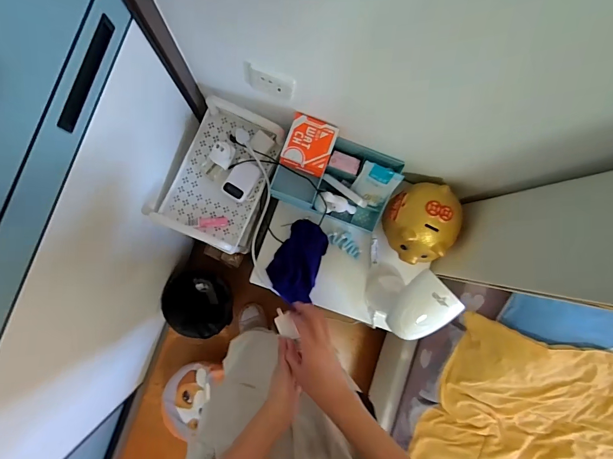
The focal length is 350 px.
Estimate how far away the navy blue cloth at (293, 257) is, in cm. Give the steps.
Opposite edges: (310, 220), (285, 302)
True size ≈ 22.0 cm
Size in pixels = √((310 − 285)² + (302 − 220)²) = 86 px
Distance = focal length × true size ÷ size in pixels = 350 × 22.0 ÷ 86 = 89.5 cm
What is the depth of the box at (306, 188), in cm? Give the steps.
Opposite edges: (277, 168), (383, 208)
True size ≈ 29.0 cm
Size in pixels = √((383 − 277)² + (208 − 168)²) = 113 px
Distance = focal length × true size ÷ size in pixels = 350 × 29.0 ÷ 113 = 89.8 cm
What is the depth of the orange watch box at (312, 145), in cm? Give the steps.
Opposite edges: (319, 119), (299, 171)
True size ≈ 12.6 cm
Size in pixels = √((319 − 299)² + (171 − 119)²) = 56 px
Distance = focal length × true size ÷ size in pixels = 350 × 12.6 ÷ 56 = 78.8 cm
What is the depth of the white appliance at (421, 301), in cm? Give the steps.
Opposite edges: (367, 303), (462, 303)
True size ≈ 22.2 cm
Size in pixels = 462 − 367 = 95 px
Distance = focal length × true size ÷ size in pixels = 350 × 22.2 ÷ 95 = 81.8 cm
